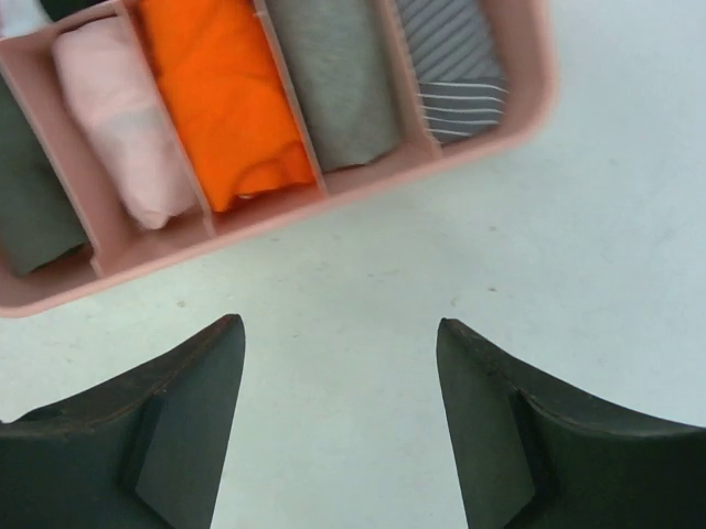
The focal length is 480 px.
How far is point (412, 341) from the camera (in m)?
0.358
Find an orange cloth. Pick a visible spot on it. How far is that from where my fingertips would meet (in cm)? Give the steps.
Where the fingertips would meet: at (338, 322), depth ≈ 14.9 cm
Orange cloth: at (210, 52), depth ≈ 22.0 cm
Forward = object depth - fingertip depth = 22.0 - 14.9 = 7.1 cm
Right of the fingertips ≈ -6.1 cm
Down from the fingertips ≈ -11.6 cm
Distance = √(forward² + right² + down²) = √(7.1² + (-6.1)² + (-11.6)²) = 14.9 cm
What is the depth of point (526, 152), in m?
0.325
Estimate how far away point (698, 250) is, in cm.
36.4
